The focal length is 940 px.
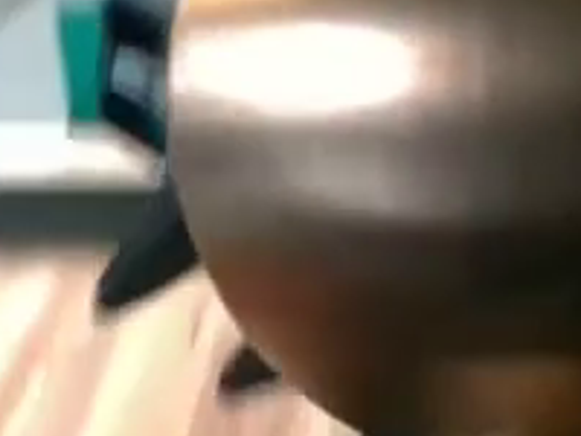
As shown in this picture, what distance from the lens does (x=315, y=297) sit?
0.069 meters

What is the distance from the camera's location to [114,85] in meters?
0.321

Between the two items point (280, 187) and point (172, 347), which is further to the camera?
point (172, 347)

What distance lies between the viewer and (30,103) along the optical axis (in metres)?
3.168

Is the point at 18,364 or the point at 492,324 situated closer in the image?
the point at 492,324

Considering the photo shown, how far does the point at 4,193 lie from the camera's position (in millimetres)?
736

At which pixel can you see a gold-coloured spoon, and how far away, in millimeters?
[576, 100], 60 millimeters

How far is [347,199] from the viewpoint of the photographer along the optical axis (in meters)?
0.065

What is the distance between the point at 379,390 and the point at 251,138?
0.84 inches

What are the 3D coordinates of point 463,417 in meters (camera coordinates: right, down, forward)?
(0.013, 0.015, 0.070)

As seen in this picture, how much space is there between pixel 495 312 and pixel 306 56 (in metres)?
0.022

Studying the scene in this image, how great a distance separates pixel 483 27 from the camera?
60mm

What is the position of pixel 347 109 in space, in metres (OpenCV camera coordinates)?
(0.004, -0.007, 0.064)

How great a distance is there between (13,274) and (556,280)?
2.094 ft

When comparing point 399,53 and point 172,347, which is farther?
point 172,347

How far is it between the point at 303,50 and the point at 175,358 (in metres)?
0.522

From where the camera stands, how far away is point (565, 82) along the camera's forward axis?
0.060 metres

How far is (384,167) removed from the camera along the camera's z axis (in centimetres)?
6.4
